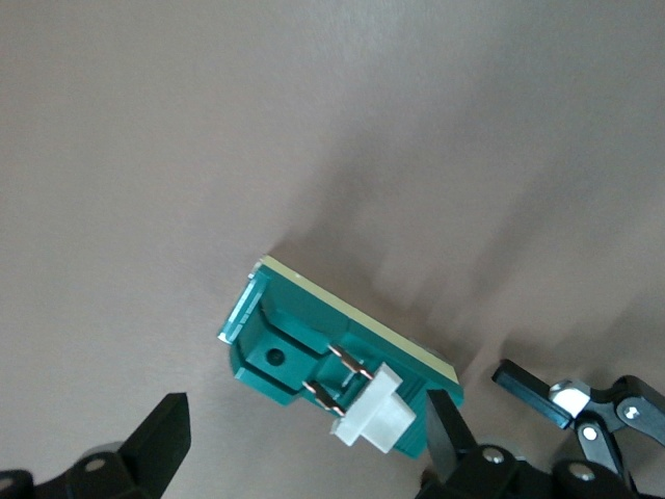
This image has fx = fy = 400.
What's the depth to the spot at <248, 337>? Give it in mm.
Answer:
179 millimetres
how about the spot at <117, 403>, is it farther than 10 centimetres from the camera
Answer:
yep
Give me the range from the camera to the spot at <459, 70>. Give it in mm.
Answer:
184 millimetres
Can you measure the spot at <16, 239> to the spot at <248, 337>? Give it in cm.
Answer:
15.5 centimetres
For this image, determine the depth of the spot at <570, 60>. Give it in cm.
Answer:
17.9 centimetres
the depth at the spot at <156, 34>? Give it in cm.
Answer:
19.3 centimetres
